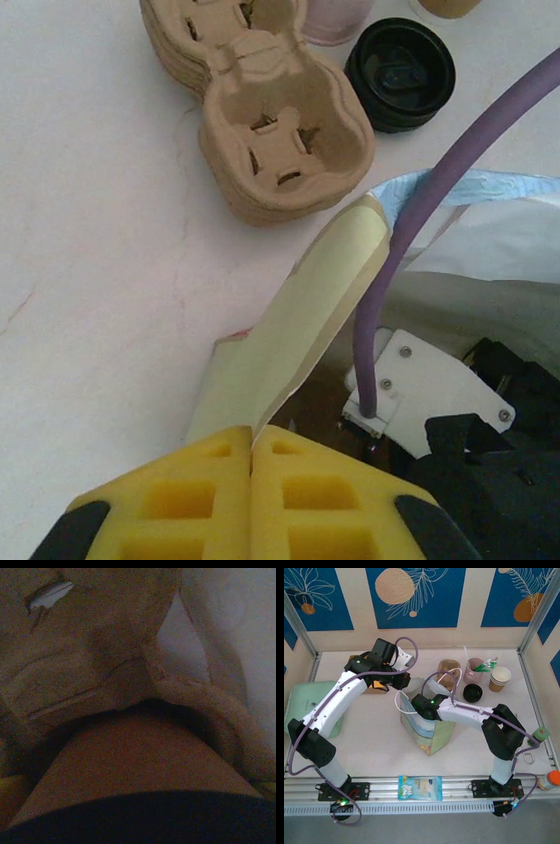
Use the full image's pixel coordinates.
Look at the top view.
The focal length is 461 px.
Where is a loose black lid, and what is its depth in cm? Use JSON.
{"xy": [406, 71], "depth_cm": 39.4}
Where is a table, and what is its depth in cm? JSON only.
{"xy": [21, 210], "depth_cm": 34.0}
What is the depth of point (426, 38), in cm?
38.5
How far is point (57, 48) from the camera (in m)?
0.371
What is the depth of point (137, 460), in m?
0.321
